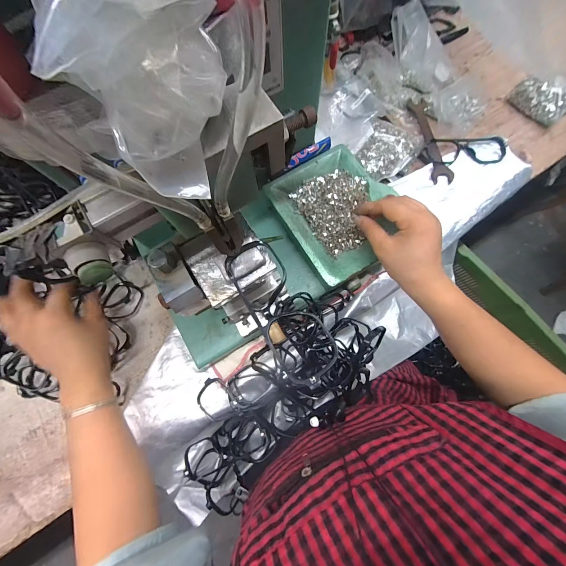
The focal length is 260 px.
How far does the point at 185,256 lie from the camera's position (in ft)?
0.90

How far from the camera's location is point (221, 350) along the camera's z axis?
39.4 cm

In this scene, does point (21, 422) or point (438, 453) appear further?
point (21, 422)

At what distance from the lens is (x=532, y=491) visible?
18.4 cm

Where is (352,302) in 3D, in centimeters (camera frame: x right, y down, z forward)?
(11.5, 3.2, 43.5)

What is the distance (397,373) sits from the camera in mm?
501

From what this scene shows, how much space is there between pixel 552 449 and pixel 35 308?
1.722ft

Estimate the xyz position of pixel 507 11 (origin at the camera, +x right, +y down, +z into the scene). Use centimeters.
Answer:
(54.5, -65.9, 64.3)

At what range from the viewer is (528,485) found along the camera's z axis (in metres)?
0.19

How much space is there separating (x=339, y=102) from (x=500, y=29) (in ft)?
1.76

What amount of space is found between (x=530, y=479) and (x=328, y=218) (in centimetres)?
34.7

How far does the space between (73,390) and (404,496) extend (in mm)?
364

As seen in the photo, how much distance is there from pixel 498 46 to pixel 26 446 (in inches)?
52.29

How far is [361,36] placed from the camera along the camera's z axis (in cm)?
54.6

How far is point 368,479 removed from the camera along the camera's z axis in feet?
0.75

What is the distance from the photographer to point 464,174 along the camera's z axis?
1.782ft

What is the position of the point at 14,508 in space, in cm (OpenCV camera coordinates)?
(-40.8, 34.2, 40.2)

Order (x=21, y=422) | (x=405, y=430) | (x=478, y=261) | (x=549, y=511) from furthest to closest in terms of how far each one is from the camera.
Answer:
(x=478, y=261)
(x=21, y=422)
(x=405, y=430)
(x=549, y=511)

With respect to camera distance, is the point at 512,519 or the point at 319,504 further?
the point at 319,504

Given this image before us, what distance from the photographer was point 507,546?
0.538 ft

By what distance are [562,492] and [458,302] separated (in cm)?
18.8

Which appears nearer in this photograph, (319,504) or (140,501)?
(319,504)

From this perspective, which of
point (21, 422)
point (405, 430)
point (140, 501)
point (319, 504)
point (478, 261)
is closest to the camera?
point (319, 504)
